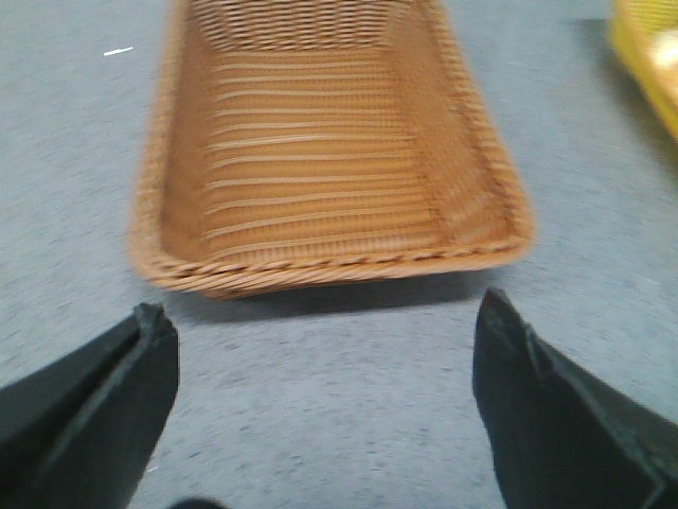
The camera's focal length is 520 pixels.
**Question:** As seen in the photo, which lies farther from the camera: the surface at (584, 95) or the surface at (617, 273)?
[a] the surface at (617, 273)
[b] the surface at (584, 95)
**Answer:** b

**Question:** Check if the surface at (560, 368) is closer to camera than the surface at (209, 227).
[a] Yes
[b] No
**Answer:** a

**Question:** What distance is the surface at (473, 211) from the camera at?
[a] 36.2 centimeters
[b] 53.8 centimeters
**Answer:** a

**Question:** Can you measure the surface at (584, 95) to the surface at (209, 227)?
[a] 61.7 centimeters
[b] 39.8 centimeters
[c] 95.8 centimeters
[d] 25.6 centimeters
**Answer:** b

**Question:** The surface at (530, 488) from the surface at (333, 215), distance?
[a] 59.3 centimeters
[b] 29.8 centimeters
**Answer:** b

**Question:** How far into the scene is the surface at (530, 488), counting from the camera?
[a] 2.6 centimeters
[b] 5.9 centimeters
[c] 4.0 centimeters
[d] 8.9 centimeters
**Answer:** d

